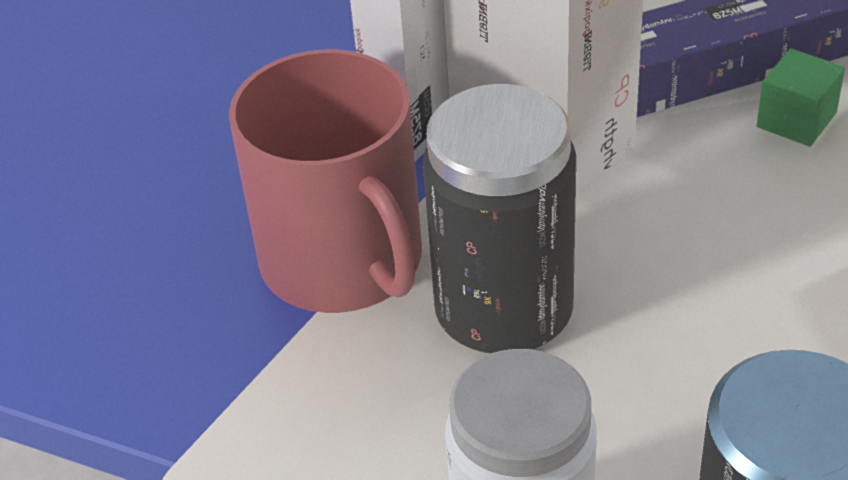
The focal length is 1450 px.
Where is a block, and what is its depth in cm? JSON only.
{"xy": [800, 97], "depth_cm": 82.4}
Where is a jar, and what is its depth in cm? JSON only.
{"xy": [501, 217], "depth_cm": 66.8}
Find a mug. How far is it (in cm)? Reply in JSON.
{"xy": [331, 200], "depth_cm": 71.5}
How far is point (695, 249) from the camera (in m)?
0.790
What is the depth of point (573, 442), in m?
0.573
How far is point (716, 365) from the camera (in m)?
0.731
